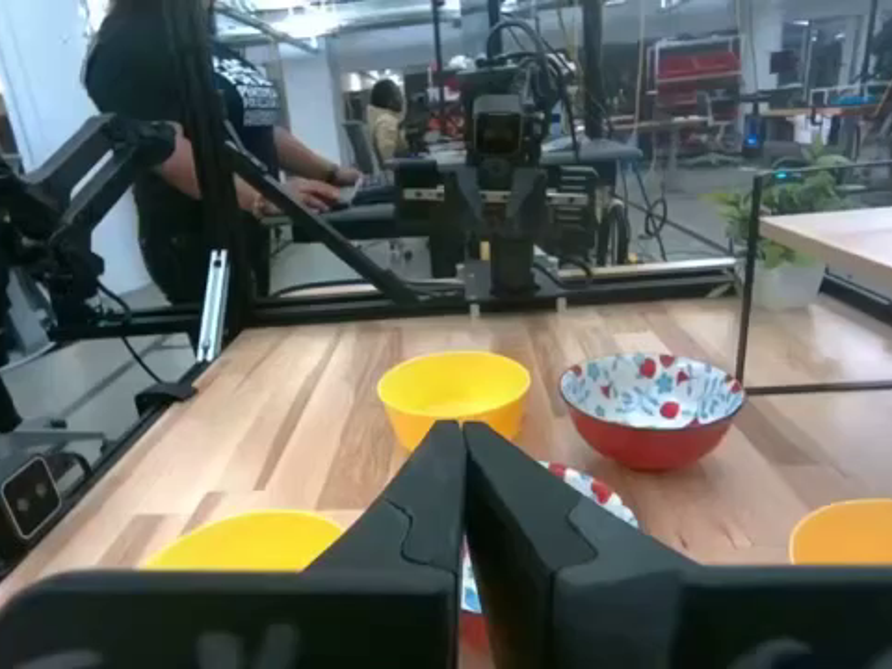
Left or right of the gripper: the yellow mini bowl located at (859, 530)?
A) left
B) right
B
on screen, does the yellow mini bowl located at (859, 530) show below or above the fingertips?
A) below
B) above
A
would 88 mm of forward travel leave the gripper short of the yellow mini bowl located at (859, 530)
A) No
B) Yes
B
